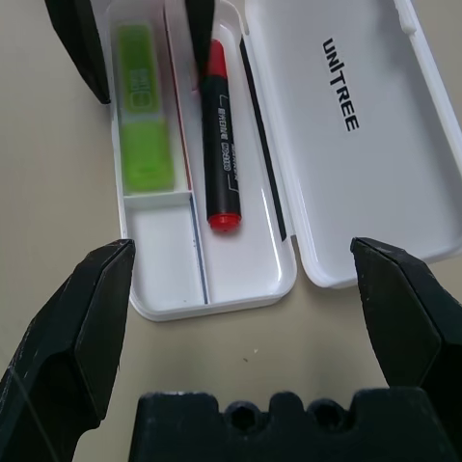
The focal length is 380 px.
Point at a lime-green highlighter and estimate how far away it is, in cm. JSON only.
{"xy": [144, 130], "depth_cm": 20.6}
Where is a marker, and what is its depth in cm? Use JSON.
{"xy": [223, 206], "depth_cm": 19.7}
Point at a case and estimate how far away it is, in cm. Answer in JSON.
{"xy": [351, 149], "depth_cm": 18.1}
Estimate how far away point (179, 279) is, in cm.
20.3
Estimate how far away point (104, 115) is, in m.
0.232
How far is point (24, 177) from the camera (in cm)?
21.2
